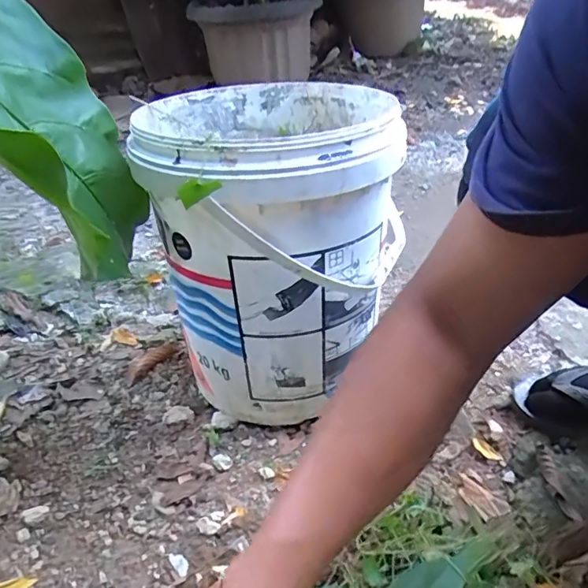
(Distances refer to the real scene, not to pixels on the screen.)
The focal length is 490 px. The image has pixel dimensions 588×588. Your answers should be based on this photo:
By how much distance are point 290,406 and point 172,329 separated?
29.8 centimetres

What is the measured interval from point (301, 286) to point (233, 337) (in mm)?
108

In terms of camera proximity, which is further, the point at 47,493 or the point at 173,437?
the point at 173,437

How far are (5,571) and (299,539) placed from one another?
355 millimetres

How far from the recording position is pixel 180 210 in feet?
1.583

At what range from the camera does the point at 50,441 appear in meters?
0.627

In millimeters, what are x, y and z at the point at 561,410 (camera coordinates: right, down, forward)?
(328, 143, 606)

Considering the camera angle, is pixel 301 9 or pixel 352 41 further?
pixel 352 41

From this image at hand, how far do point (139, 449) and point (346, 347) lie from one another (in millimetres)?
289

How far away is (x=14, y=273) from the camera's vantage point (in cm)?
88.9

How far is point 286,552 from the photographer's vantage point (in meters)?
0.306

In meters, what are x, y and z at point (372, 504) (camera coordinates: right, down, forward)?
(0.052, 0.139, 0.326)

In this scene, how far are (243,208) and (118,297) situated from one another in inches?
19.03

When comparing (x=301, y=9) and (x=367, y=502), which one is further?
(x=301, y=9)

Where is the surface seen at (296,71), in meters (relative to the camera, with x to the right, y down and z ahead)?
(0.010, -0.840, 1.862)

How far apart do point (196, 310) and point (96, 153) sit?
0.652 feet

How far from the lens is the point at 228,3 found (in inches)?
61.33

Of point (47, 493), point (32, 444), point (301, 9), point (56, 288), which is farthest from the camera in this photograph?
point (301, 9)

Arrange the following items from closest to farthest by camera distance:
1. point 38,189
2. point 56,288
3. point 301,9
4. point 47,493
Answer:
point 38,189
point 47,493
point 56,288
point 301,9

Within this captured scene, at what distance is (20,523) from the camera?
526 mm

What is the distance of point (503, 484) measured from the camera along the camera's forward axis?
55.2cm

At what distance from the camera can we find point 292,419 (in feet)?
2.087

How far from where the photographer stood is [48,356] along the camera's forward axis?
749mm
